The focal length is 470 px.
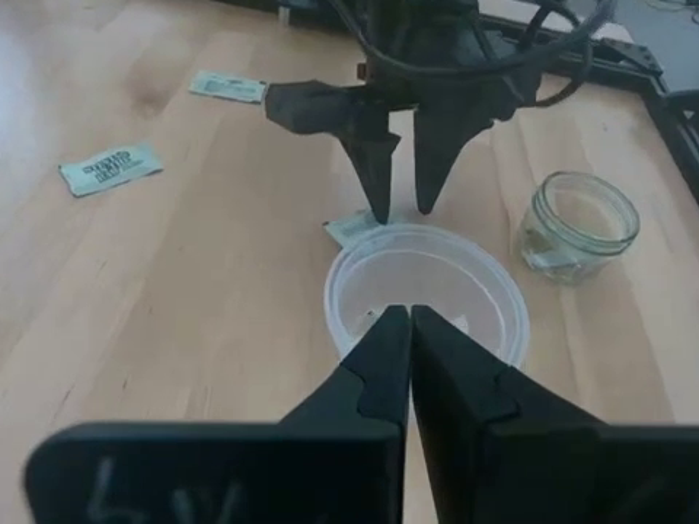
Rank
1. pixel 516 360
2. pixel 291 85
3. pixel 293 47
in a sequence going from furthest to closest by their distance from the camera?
pixel 293 47
pixel 291 85
pixel 516 360

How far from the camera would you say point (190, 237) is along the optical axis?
310 mm

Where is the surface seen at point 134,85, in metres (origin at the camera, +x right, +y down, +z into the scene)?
(-0.183, -0.151, 0.404)

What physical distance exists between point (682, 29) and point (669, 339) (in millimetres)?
3706

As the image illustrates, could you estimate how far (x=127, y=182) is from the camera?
33.2 cm

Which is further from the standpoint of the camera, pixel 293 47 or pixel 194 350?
pixel 293 47

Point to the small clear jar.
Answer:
[580,224]

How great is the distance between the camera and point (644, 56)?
55.9 centimetres

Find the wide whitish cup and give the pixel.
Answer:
(427, 297)

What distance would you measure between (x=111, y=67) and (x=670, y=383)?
49.6 centimetres

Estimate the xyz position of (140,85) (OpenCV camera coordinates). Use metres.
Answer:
(-0.178, -0.151, 0.406)

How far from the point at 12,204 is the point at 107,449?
0.340 meters

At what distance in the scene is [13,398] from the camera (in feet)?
0.764

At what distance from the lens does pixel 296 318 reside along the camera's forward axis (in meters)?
0.285

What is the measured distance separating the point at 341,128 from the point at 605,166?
11.40 inches

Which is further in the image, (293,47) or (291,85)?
(293,47)

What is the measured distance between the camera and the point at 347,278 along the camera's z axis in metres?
0.253

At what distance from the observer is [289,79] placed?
44.6 cm

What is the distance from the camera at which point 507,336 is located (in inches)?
9.65
